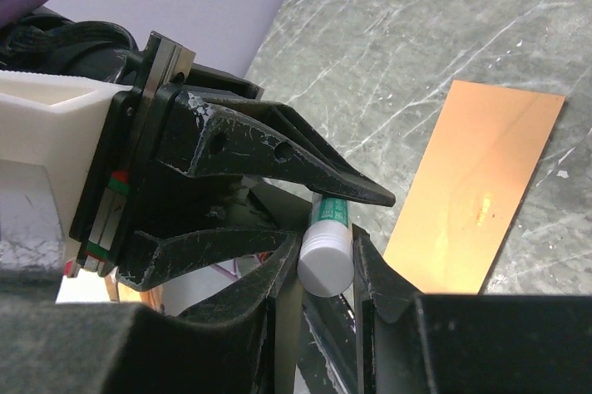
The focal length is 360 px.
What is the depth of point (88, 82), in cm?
9.7
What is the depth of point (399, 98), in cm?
41.4
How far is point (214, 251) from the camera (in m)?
0.138
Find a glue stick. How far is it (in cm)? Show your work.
Pixel: (324, 268)
Edges: (303, 242), (352, 252)
Size in the image = sqrt((352 - 303)^2 + (252 - 242)^2) = 50 px
Actual size: about 1.8 cm
Distance = focal length * actual size / size in the image = 360 * 1.8 / 50 = 13.0 cm
